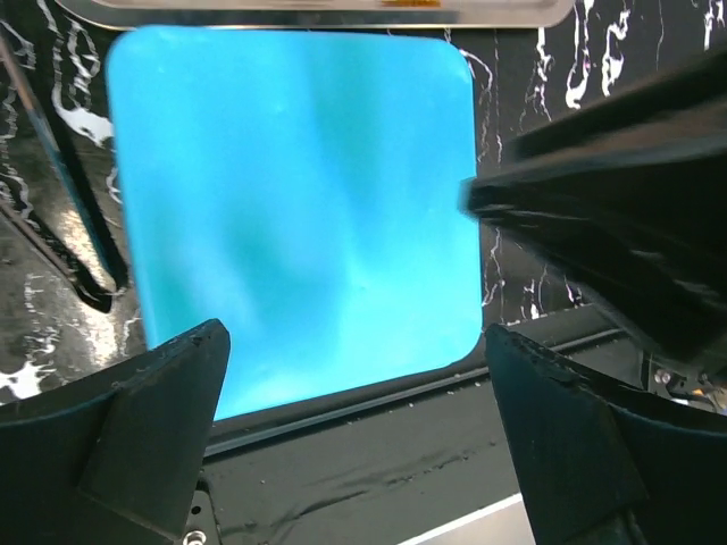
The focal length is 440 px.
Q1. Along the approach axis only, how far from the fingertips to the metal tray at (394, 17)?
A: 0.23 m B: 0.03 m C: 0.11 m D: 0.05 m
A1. A

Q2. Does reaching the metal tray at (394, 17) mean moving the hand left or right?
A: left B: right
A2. B

